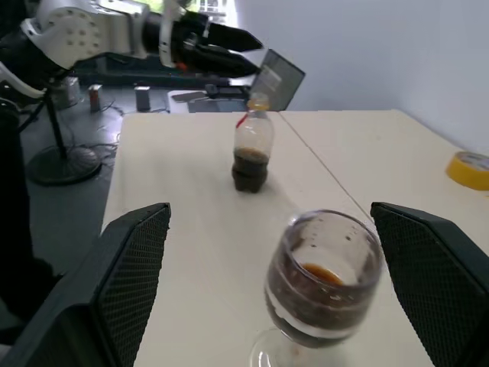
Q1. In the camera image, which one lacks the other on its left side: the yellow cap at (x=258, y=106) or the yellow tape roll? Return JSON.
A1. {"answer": "the yellow cap"}

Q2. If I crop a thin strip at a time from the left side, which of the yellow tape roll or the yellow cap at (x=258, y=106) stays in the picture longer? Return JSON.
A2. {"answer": "the yellow tape roll"}

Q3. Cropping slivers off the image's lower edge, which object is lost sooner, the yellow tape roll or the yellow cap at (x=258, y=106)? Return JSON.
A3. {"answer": "the yellow tape roll"}

